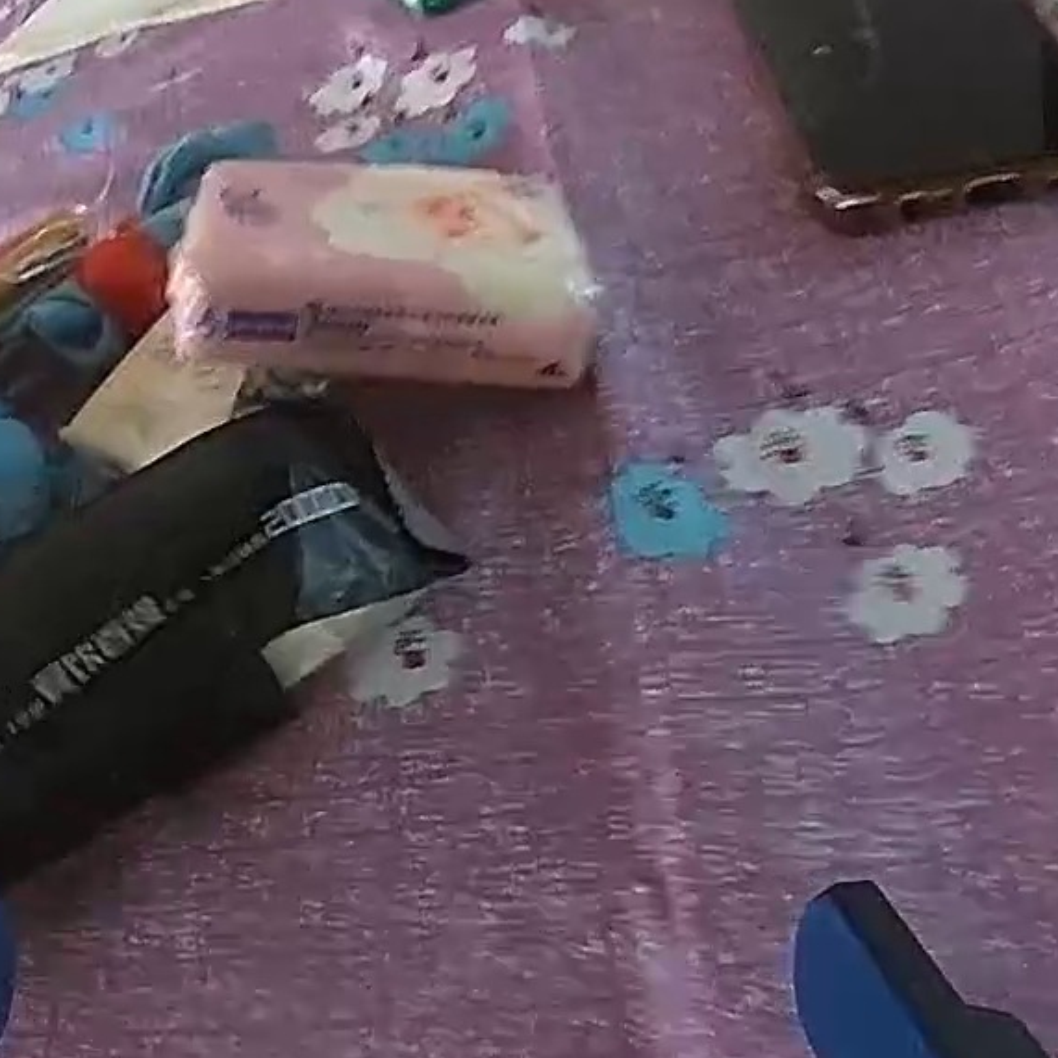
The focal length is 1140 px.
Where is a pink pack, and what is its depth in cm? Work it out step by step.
Location: (310, 265)
Opposite edges: (174, 258), (592, 284)
Size in the image = √((592 − 174)² + (284 − 258)²) = 419 px
Real size ≈ 8.1 cm
Distance = focal length × real size / size in the image = 1140 × 8.1 / 419 = 22.0 cm
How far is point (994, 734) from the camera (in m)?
0.15
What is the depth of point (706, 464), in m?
0.20
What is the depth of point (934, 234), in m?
0.21
